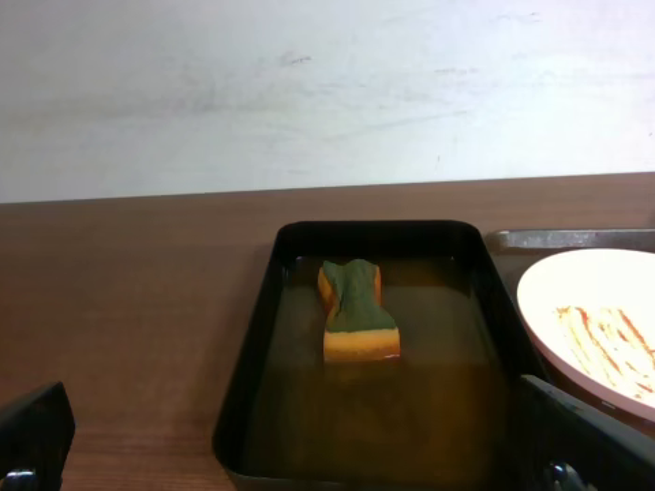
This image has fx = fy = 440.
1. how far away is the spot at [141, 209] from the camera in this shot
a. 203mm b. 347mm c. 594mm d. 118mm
c
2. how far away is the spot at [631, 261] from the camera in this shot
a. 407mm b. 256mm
a
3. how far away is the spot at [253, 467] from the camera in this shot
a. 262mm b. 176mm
a
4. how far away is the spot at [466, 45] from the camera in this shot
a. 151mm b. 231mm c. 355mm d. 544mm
d
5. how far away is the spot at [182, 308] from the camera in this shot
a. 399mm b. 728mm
a
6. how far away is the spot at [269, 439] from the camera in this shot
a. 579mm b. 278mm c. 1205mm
b
